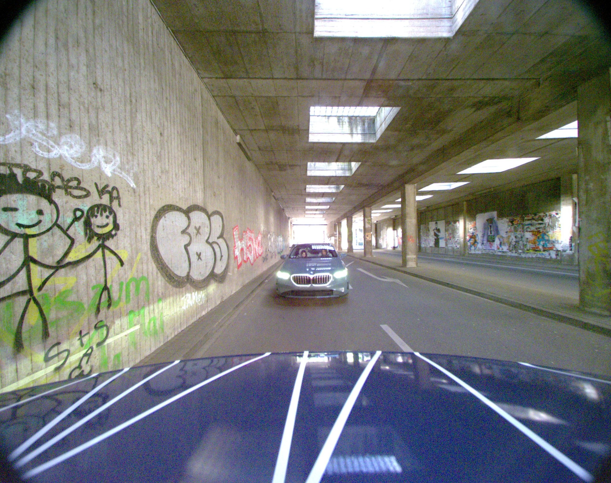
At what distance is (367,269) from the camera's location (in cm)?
1186

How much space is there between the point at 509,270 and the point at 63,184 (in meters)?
15.1

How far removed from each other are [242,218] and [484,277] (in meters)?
9.77

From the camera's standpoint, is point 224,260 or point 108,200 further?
point 224,260

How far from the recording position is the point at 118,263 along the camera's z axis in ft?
8.06

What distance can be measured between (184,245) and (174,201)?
78cm

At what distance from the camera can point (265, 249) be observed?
11.7 meters

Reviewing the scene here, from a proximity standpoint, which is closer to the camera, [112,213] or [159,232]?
[112,213]

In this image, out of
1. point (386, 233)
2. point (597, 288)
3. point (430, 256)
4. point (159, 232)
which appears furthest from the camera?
point (386, 233)

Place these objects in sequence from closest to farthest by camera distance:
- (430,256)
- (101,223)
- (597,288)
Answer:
(101,223), (597,288), (430,256)

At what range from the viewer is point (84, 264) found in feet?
6.80

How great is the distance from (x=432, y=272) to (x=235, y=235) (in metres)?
8.56

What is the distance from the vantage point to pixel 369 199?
1617 cm

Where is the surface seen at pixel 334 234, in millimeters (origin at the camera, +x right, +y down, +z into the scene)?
(4635, -1644, 36334)

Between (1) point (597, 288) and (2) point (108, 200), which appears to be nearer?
(2) point (108, 200)

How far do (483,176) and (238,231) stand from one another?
42.4 ft

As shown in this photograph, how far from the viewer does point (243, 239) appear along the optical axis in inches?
293

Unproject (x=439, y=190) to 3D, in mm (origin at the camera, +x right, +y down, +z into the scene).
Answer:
(9244, -3683, 14902)

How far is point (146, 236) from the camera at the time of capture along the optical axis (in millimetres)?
2908

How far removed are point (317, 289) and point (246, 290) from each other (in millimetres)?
3215

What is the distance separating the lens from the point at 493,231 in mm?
15176

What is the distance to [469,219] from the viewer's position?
17.3m

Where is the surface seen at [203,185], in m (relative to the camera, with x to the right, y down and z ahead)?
(-2.20, -1.25, 4.59)
